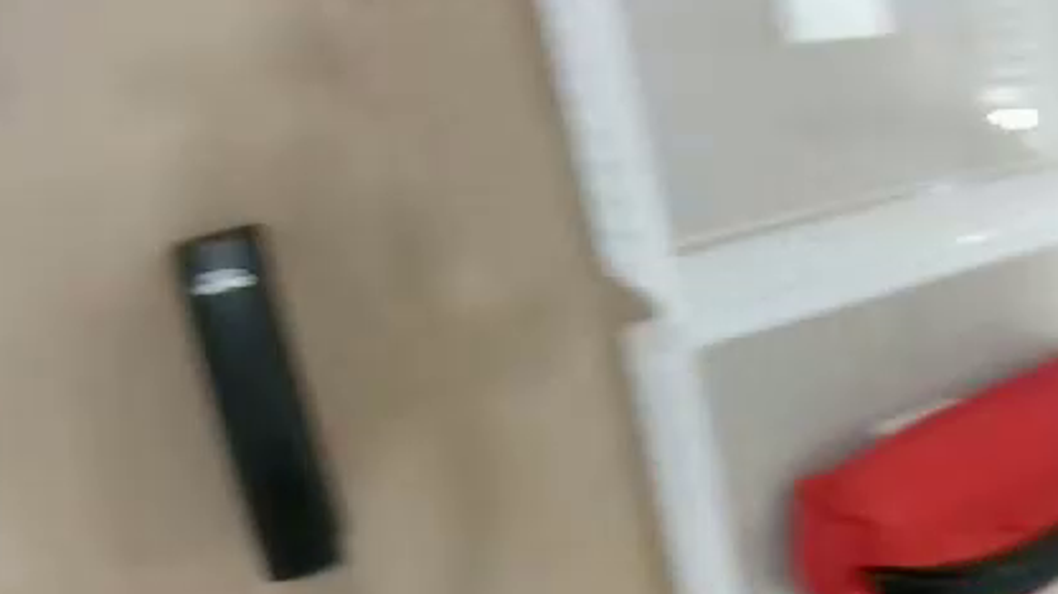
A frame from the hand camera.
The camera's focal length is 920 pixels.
Measured across, the black stapler at (260,407) comes to 0.03 m.
The true length of the black stapler at (260,407), not its pixel size, is 0.11 m.
